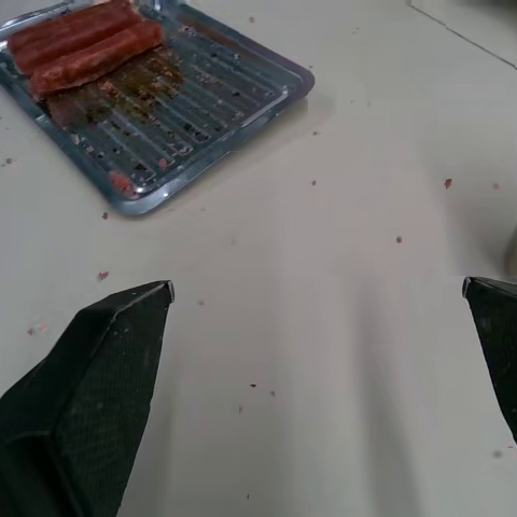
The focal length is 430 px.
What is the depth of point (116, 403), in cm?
7.0
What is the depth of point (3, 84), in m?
0.283
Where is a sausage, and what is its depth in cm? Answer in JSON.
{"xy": [82, 67], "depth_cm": 27.6}
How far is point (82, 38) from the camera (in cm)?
28.9
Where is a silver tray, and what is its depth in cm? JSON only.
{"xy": [143, 128], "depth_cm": 25.5}
